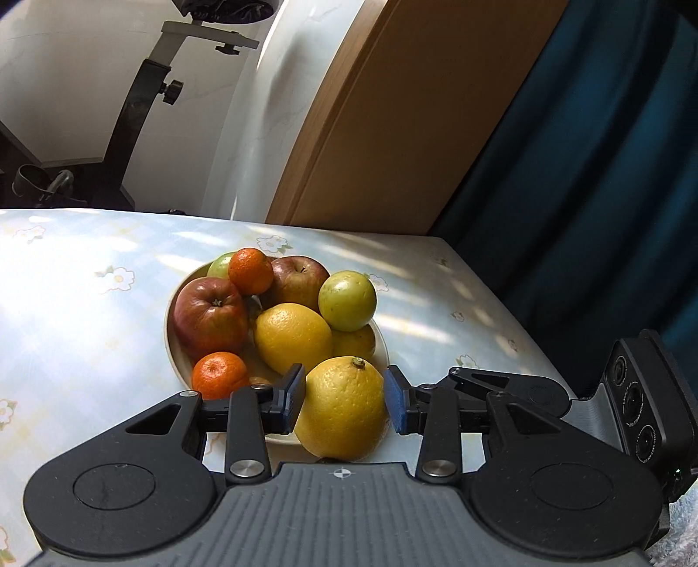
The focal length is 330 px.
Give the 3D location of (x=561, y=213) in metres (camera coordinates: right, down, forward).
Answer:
(0.411, -0.153, 0.501)

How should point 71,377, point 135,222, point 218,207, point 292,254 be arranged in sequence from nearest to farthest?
point 71,377, point 135,222, point 292,254, point 218,207

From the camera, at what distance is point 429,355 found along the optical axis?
0.37 m

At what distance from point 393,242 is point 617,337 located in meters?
0.47

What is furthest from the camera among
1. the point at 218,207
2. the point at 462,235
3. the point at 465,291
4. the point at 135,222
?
the point at 218,207

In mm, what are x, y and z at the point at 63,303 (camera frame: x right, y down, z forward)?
(-243, 8, 204)

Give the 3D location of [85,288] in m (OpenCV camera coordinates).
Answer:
(-0.233, -0.006, 0.226)

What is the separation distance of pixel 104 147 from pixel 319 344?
0.93 metres

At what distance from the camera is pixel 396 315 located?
396mm

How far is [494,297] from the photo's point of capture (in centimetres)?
58.0

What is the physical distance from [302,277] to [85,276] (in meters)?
0.21

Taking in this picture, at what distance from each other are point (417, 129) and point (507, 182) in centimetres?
24.7

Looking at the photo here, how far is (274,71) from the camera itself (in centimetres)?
55.4

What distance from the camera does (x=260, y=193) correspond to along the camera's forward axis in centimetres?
57.9

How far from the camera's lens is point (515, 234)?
57.8 cm

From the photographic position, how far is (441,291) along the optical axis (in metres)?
0.49

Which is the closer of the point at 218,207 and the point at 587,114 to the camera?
the point at 587,114

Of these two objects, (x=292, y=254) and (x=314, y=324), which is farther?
(x=292, y=254)

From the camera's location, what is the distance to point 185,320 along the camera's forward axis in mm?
208

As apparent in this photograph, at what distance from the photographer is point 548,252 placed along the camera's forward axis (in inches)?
21.08

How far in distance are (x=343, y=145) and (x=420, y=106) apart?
0.431 feet

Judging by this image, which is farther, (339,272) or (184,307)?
(339,272)

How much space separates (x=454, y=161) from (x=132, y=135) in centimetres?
63.9
